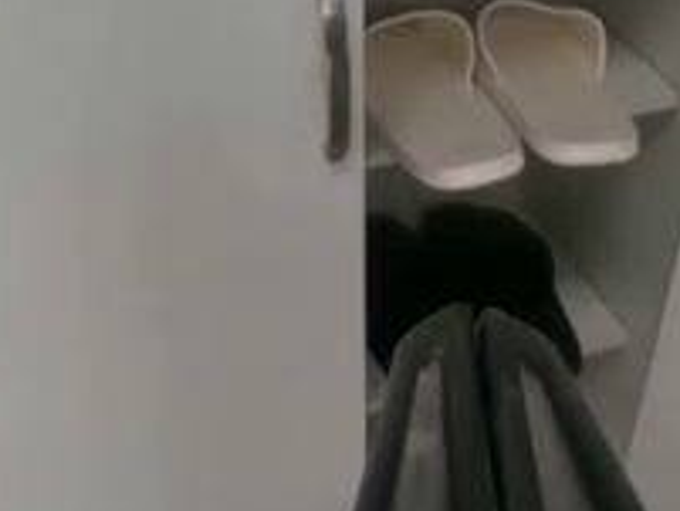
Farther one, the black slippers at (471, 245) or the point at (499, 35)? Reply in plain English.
Comparing the point at (499, 35) and the black slippers at (471, 245), the more distant object is the black slippers at (471, 245).
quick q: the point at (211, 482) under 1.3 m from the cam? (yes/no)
Yes.
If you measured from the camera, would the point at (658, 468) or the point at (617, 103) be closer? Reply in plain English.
Between the point at (658, 468) and the point at (617, 103), the one that comes first in depth is the point at (617, 103).
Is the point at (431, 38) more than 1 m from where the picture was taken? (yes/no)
No.
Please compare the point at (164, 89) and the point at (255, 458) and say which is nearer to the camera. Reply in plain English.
The point at (164, 89) and the point at (255, 458) differ in depth, and the closer of them is the point at (164, 89).
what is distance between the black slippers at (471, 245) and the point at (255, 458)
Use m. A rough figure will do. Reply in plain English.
A string stretched from the black slippers at (471, 245) to the point at (255, 458) would measure 0.32 m.
